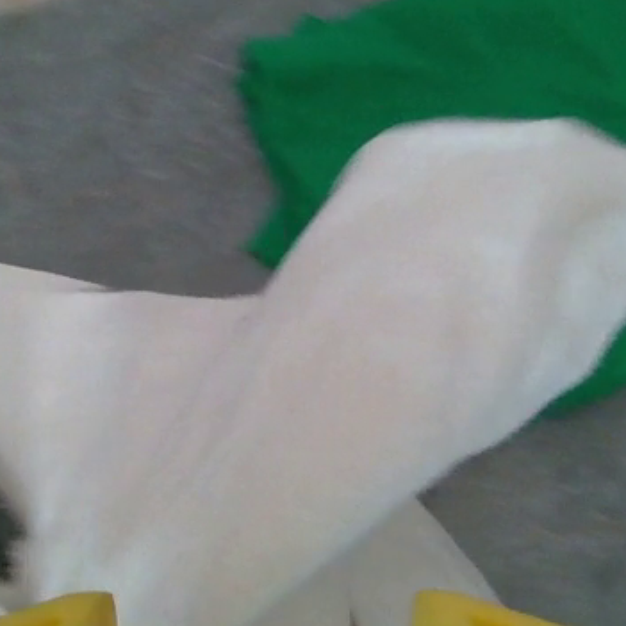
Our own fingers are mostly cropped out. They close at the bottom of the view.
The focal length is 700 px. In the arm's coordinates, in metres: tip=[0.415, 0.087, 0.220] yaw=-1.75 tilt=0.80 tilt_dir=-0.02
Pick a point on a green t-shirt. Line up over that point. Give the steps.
Green t-shirt: pixel (541, 61)
Spot straight below the gripper: (336, 608)
Offset right in the picture ≈ 0.099 m
Offset up in the picture ≈ 0.231 m
Picture right, in the arm's axes = (cos(yaw), sin(yaw)) = (cos(-1.75), sin(-1.75)) = (-0.178, -0.984)
Picture up, in the arm's axes = (-sin(yaw), cos(yaw)) = (0.984, -0.178)
Move = offset right · picture right + offset up · picture up = 0.099 · (-0.178, -0.984) + 0.231 · (0.984, -0.178) = (0.210, -0.139) m
Goal = tip + move = (0.415, 0.087) + (0.210, -0.139) = (0.625, -0.052) m
Distance to move = √(0.210² + (-0.139)²) = 0.252 m
Lined up before moving (within 0.02 m)? 0.252 ≥ 0.02, so no
